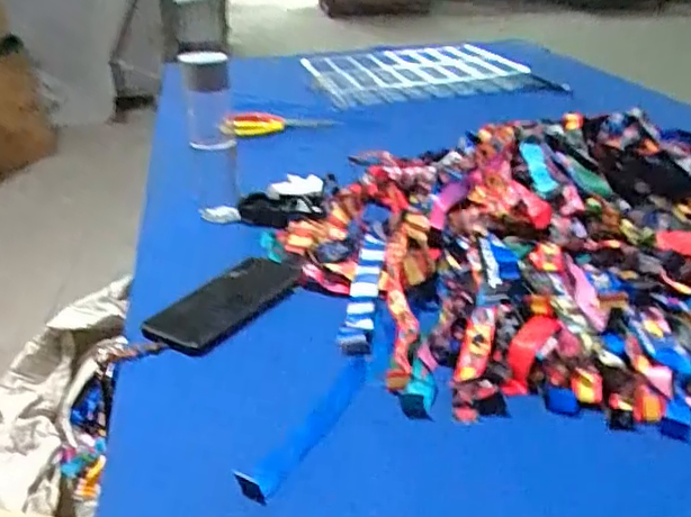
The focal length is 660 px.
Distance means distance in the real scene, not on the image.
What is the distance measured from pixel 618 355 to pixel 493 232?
0.607ft

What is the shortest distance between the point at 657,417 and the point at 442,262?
0.871 ft

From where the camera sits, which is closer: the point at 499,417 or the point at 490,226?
the point at 499,417

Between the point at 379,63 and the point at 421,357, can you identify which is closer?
the point at 421,357

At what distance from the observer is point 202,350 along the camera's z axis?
588mm

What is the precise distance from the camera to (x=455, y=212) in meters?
0.683

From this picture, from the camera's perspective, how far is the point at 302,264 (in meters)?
0.724

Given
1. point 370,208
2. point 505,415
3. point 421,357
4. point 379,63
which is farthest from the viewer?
point 379,63

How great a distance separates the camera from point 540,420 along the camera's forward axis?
0.505 metres

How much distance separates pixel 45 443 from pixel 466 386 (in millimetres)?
916

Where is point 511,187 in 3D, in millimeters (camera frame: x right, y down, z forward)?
(171, -73, 680)

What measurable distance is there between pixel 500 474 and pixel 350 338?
16.7 centimetres

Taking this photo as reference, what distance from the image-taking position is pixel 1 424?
1.182 m

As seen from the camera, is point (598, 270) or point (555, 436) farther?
point (598, 270)

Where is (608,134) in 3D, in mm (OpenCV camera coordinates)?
(286, -135, 719)

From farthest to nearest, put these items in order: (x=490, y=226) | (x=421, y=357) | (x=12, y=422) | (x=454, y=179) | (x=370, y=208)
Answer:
1. (x=12, y=422)
2. (x=370, y=208)
3. (x=454, y=179)
4. (x=490, y=226)
5. (x=421, y=357)

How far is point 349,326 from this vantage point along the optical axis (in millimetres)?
612

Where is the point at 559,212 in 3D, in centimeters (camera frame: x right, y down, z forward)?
(20.9, -4.4, 64.2)

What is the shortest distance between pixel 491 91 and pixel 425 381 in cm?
102.5

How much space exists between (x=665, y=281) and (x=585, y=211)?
0.097 meters

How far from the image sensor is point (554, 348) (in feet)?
1.665

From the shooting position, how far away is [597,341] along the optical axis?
1.710ft

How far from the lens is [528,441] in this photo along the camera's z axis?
1.653 feet
